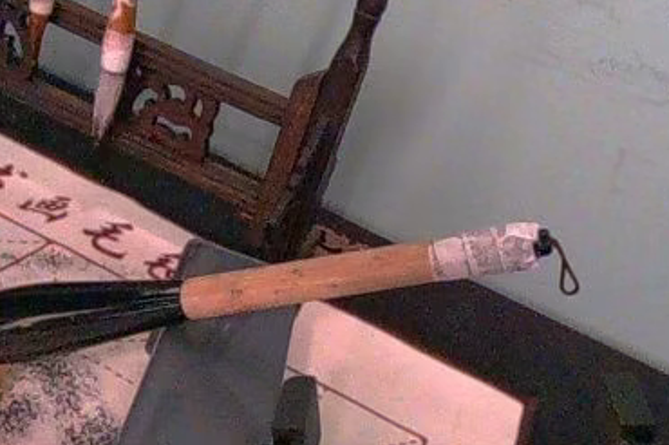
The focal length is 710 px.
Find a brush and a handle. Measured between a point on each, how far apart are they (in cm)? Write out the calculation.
Brush: pixel (120, 22), depth ≈ 30.5 cm
Handle: pixel (501, 248), depth ≈ 21.1 cm
Gap in the image plane ≈ 17.7 cm
Depth gap = 30.5 - 21.1 = 9.4 cm
Distance = sqrt(gap in the image plane^2 + depth gap^2) = sqrt(17.7^2 + 9.4^2) = 20.0 cm
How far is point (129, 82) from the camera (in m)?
0.33
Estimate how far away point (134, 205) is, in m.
0.39
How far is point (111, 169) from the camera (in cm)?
40.8
